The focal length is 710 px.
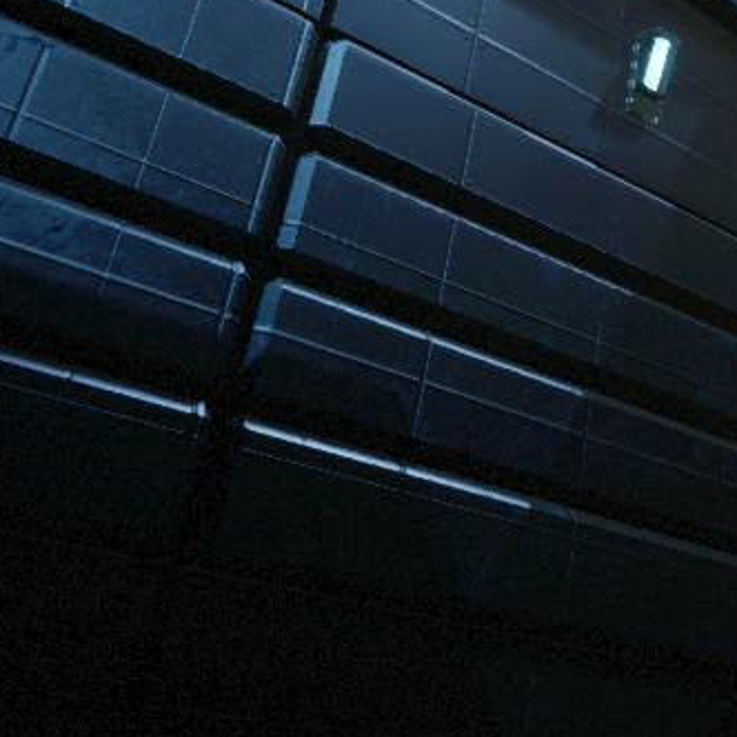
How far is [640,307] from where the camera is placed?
611 cm

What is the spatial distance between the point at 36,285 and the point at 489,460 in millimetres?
3257

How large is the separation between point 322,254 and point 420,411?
1.27 meters

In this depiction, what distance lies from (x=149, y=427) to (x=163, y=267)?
0.95 m

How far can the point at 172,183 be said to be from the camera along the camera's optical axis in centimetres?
422

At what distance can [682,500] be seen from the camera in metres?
6.17

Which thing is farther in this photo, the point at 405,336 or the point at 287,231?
the point at 405,336

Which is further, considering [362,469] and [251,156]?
[362,469]

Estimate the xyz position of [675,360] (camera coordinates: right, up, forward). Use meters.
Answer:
(2.55, 0.10, 6.27)

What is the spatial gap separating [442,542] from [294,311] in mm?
1854

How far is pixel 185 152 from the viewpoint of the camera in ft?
14.0

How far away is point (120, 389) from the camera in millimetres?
4052

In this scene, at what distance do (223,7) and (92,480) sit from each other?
312 cm

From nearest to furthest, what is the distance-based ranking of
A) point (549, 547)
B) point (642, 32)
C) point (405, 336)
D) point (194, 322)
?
point (194, 322) → point (405, 336) → point (549, 547) → point (642, 32)

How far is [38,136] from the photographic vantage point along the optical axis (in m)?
3.84

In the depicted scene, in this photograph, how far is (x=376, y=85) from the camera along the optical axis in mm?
4982

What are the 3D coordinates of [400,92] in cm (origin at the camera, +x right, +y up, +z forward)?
(23, 205, 508)

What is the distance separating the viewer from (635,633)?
5825 mm

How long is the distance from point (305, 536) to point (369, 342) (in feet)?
4.26

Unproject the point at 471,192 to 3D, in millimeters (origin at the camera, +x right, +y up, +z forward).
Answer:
(768, 1350, 5346)

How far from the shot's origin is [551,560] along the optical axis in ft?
18.0

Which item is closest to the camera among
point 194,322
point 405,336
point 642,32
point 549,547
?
point 194,322

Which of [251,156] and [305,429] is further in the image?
[305,429]
